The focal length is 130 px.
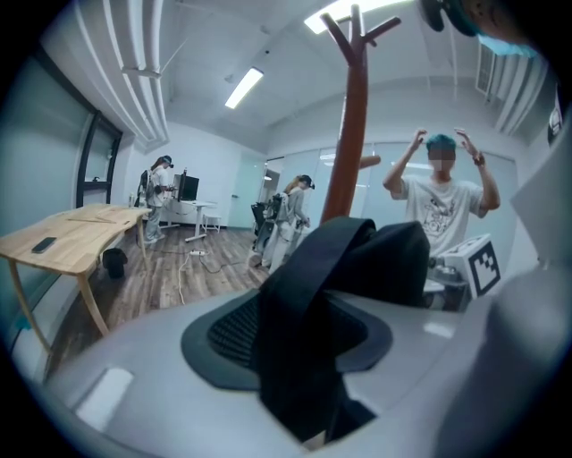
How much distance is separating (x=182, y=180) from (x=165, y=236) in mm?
1273

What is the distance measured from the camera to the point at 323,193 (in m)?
2.635

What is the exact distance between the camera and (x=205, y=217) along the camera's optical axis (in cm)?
345.1

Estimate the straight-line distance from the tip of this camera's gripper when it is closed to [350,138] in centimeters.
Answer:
17.2

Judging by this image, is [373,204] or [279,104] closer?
[373,204]

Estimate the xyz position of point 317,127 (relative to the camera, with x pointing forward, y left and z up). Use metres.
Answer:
(2.802, -0.747, 2.387)

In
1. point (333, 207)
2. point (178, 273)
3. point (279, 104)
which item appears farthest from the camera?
point (279, 104)

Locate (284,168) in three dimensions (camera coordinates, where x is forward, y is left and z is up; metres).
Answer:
(3.641, 0.062, 1.623)

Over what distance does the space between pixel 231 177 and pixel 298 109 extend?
2.669m

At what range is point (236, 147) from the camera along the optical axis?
11.783ft

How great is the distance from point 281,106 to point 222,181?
2.633 m

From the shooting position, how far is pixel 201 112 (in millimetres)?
2661

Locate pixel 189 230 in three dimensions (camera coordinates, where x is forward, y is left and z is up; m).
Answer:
(3.095, 2.541, -0.117)

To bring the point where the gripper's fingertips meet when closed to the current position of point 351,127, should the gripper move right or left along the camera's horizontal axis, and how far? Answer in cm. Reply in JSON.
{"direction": "right", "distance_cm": 7.0}

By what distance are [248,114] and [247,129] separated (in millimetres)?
451

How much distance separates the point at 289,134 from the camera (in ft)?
11.668

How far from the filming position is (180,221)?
10.046ft

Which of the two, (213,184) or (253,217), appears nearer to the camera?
(213,184)

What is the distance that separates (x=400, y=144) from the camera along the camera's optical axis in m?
1.574

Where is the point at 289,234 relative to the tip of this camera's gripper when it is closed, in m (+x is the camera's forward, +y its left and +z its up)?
(1.742, -0.023, -0.070)

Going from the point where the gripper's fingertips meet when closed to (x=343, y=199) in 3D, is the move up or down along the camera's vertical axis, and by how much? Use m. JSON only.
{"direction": "up", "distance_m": 0.084}

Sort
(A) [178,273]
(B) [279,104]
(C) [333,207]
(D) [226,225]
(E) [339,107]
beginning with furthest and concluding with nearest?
(D) [226,225] → (B) [279,104] → (E) [339,107] → (A) [178,273] → (C) [333,207]

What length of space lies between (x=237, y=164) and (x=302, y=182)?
2.861m

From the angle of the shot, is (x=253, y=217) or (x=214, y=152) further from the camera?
(x=253, y=217)

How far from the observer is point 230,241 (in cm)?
317.8

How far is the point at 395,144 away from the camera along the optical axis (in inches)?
64.54

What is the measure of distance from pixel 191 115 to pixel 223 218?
122.12 inches
